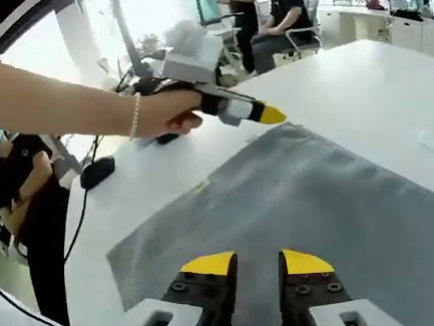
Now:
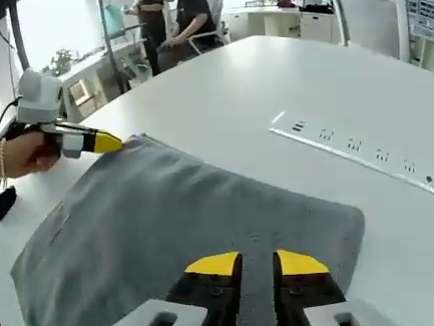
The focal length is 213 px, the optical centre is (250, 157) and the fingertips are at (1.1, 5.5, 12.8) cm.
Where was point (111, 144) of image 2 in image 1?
[278, 119]
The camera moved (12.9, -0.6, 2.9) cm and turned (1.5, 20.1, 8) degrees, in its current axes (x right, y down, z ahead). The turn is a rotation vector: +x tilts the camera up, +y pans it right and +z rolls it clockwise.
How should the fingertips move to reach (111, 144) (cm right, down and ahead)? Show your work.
Match in image 1: (278, 119)
Lens distortion: too large to triangulate
Depth by eye ≈ 26.5 cm
Right of the camera ≈ -20.5 cm
Down from the camera ≈ -1.9 cm
From the fingertips = (right, down, depth) − fingertips = (-20.5, -1.9, 26.5) − (1.1, 5.5, 12.8) = (-21.6, -7.4, 13.7) cm
Would the fingertips close on that exact spot? no
